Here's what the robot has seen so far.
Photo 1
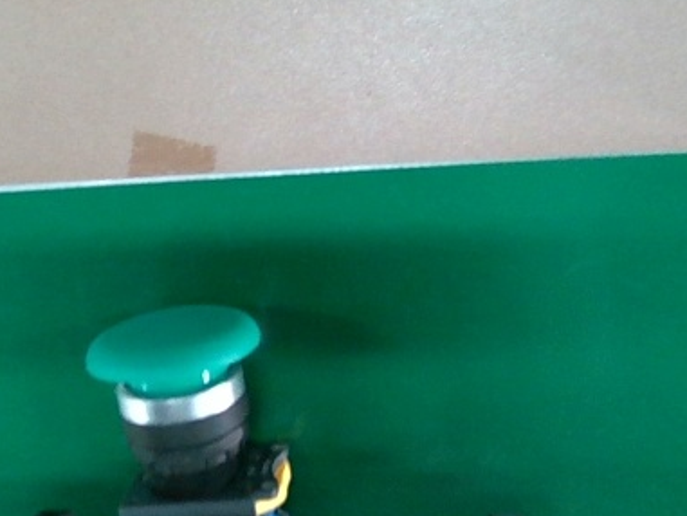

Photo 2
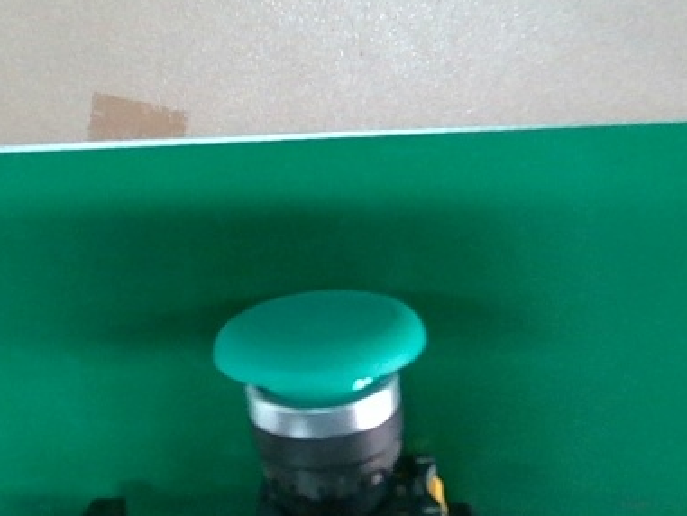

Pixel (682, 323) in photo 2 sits 14.5 cm from the camera.
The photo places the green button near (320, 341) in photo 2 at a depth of 12.3 cm.
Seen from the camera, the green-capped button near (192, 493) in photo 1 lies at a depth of 15.5 cm.
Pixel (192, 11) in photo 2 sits 20.4 cm from the camera.
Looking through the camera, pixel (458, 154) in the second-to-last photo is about 23.5 cm away.
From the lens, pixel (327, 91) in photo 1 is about 23.4 cm away.
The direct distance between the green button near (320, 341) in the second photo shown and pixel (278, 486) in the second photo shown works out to 2.9 cm.
